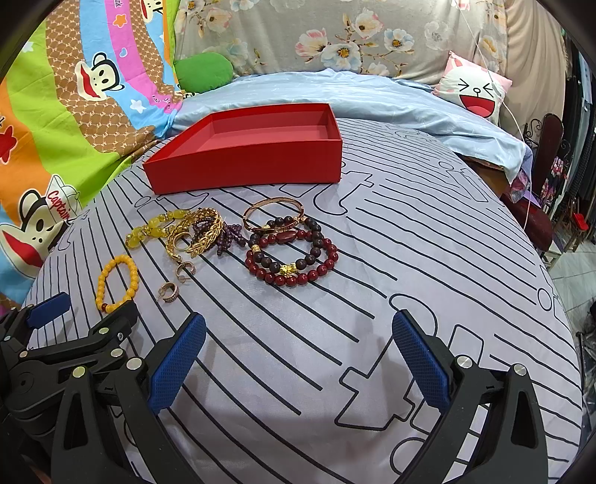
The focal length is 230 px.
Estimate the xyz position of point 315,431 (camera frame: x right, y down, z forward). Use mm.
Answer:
(8, 93, 91)

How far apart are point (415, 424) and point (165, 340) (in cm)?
13.1

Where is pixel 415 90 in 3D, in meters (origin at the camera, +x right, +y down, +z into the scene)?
(0.573, -0.792, 0.825)

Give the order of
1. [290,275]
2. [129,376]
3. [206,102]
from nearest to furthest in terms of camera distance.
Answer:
1. [129,376]
2. [290,275]
3. [206,102]

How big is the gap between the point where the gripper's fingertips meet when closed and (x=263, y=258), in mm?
51

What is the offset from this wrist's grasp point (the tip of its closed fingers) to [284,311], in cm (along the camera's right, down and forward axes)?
(-1.1, 0.3, 1.7)

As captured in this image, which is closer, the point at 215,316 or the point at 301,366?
the point at 301,366

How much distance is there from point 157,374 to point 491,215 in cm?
32.2

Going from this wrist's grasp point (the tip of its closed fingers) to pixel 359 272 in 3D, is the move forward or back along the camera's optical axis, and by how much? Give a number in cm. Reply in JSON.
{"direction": "forward", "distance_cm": 3.3}

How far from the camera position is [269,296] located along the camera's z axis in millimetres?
154

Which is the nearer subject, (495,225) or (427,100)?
(495,225)

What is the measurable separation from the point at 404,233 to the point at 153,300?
217mm

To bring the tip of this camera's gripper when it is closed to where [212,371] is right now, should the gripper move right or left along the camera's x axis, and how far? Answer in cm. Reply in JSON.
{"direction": "left", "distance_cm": 5.2}

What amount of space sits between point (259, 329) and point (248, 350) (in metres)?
0.016

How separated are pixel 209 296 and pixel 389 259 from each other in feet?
0.450

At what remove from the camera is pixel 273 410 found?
10.1cm

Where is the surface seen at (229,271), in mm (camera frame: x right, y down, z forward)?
(-54, 16, 171)

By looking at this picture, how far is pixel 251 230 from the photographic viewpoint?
18.4cm

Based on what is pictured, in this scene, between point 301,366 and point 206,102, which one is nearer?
point 301,366

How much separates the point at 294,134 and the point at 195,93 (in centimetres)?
91.5

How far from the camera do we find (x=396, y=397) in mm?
100

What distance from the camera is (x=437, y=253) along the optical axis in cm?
16.8

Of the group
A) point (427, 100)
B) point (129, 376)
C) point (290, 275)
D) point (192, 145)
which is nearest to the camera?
point (129, 376)

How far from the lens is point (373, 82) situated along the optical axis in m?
0.830

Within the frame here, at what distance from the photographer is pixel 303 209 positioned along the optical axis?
0.670 feet

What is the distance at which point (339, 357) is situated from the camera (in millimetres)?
121

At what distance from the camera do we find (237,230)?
0.200 meters
